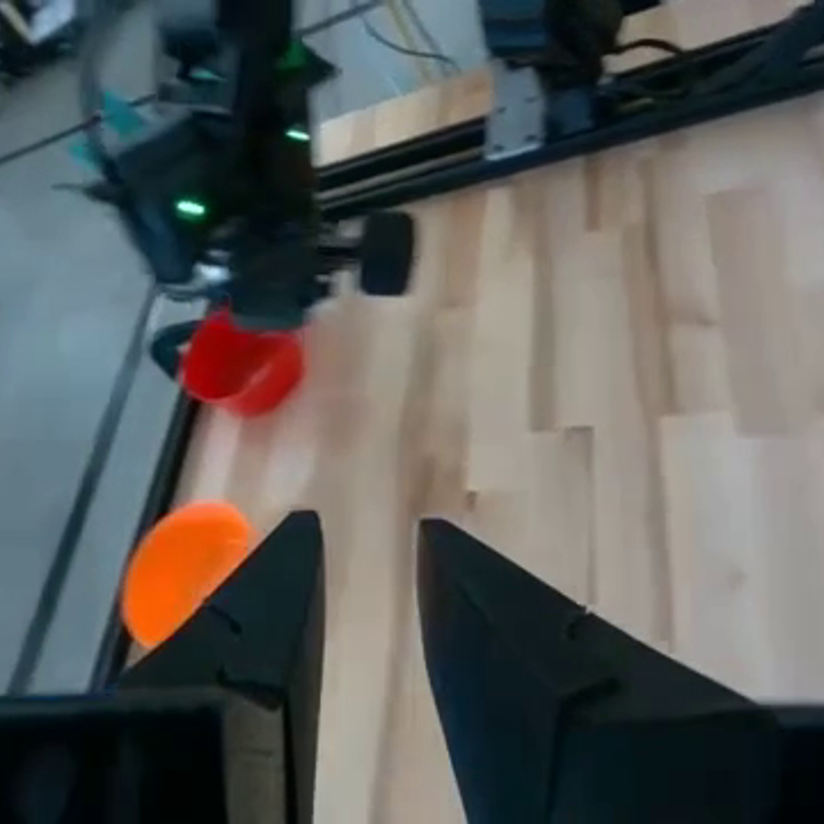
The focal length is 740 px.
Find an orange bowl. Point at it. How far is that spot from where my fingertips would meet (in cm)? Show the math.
Where the fingertips would meet: pixel (377, 548), depth ≈ 11.0 cm
Orange bowl: pixel (193, 550), depth ≈ 60.6 cm
Forward = object depth − fingertip depth = 60.6 − 11.0 = 49.6 cm
Right of the fingertips ≈ -10.4 cm
Down from the fingertips ≈ 8.8 cm
Total distance = √(forward² + right² + down²) = √(49.6² + (-10.4)² + 8.8²) = 51.4 cm
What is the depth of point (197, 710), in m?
0.04
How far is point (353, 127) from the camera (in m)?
0.85
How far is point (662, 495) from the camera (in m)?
0.47
